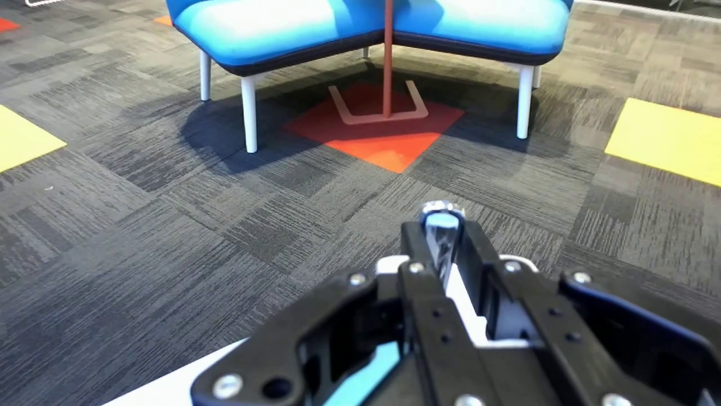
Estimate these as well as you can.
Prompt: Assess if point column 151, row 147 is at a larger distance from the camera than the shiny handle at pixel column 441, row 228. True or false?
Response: true

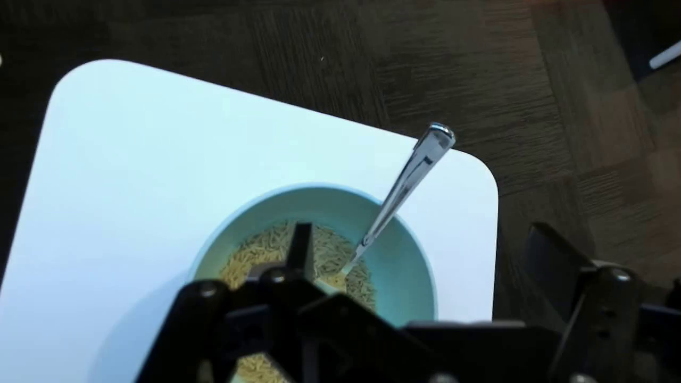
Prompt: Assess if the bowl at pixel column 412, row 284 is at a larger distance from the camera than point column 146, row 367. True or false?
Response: true

